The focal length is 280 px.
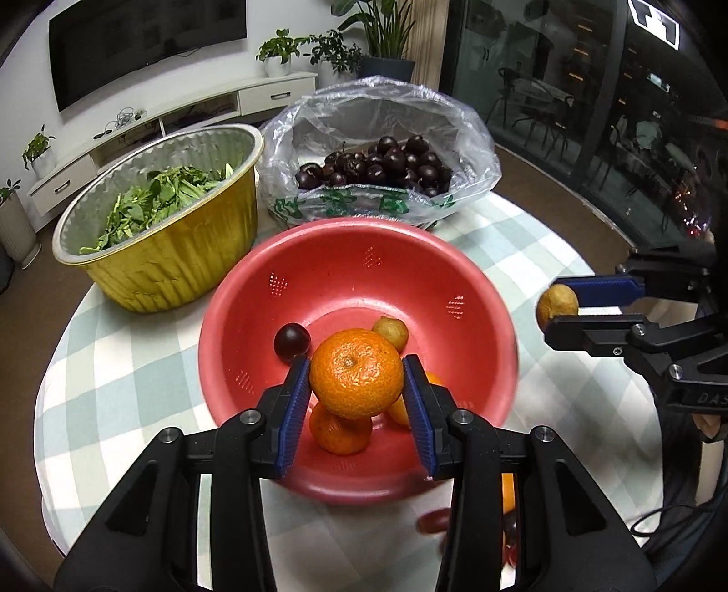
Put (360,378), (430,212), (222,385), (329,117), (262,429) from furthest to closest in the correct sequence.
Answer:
1. (329,117)
2. (430,212)
3. (222,385)
4. (360,378)
5. (262,429)

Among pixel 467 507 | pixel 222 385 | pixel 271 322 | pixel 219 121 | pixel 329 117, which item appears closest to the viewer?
pixel 467 507

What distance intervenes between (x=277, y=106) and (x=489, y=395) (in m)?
1.902

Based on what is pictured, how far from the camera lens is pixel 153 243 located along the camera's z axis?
158 mm

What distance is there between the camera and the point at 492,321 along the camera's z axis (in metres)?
0.168

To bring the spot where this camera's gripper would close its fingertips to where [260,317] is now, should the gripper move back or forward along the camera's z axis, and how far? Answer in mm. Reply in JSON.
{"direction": "forward", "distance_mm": 65}

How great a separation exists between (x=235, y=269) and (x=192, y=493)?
0.152m

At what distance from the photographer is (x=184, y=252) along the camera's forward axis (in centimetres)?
18.6

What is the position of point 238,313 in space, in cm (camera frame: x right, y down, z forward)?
(-7.8, 1.5, 17.5)

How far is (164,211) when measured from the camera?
234 mm

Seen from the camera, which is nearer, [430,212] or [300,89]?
[430,212]

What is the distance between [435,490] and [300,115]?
35.6 cm

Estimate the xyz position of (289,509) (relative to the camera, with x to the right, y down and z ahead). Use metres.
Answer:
(-0.042, 0.139, 0.136)

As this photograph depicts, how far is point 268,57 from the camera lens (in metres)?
1.233

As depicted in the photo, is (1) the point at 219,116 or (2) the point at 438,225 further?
(1) the point at 219,116

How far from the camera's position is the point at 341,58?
4.537ft

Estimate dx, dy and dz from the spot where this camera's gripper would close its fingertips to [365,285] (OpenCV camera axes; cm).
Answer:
(0.9, -4.0, 11.0)

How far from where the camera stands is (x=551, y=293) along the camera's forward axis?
0.391 ft

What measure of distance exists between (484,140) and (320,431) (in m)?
0.304

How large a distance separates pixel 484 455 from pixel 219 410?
0.410 ft

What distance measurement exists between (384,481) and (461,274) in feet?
0.481

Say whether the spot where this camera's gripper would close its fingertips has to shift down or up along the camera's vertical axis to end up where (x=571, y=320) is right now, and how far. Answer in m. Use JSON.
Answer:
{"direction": "up", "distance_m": 0.021}

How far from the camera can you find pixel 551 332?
110 mm

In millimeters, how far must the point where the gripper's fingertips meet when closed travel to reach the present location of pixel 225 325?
87

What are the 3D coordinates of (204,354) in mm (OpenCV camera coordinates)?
(-87, 36, 143)

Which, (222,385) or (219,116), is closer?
(222,385)

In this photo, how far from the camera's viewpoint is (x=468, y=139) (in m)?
0.252
